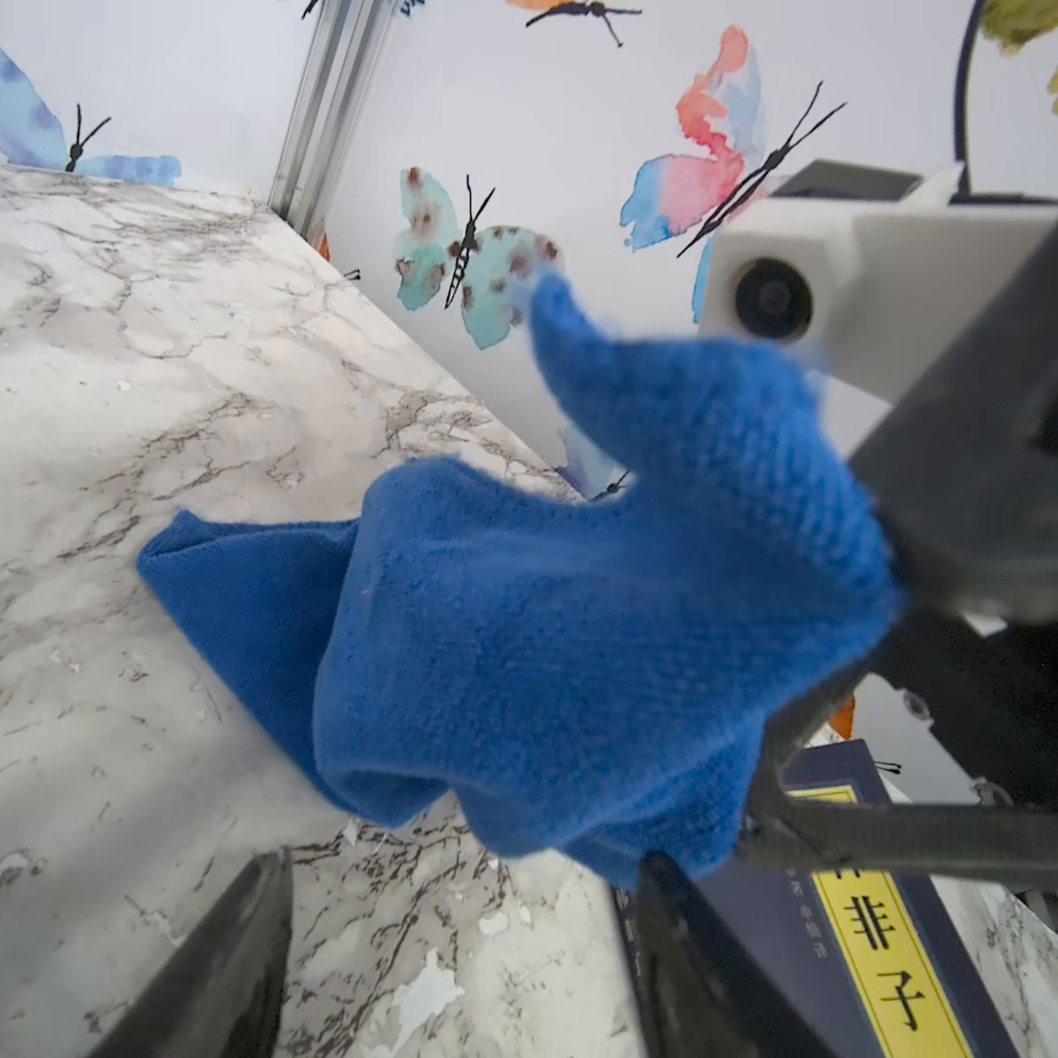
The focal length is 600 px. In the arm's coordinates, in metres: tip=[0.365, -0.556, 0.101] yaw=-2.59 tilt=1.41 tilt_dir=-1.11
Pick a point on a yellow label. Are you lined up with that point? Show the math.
Yellow label: pixel (910, 1011)
Spot straight below the gripper: (284, 1024)
Gap right in the picture ≈ 0.205 m
Gap up in the picture ≈ 0.022 m
Picture right, in the arm's axes = (cos(yaw), sin(yaw)) = (cos(-2.59), sin(-2.59)) = (-0.852, -0.524)
Picture up, in the arm's axes = (-sin(yaw), cos(yaw)) = (0.524, -0.852)
Move = gap right * picture right + gap up * picture up = 0.205 * (-0.852, -0.524) + 0.022 * (0.524, -0.852) = (-0.163, -0.126) m
New position = tip + move = (0.365, -0.556) + (-0.163, -0.126) = (0.202, -0.682) m
Length of the move = sqrt((-0.163)^2 + (-0.126)^2) = 0.206 m
Lined up (within 0.02 m)? 0.206 >= 0.02, so no
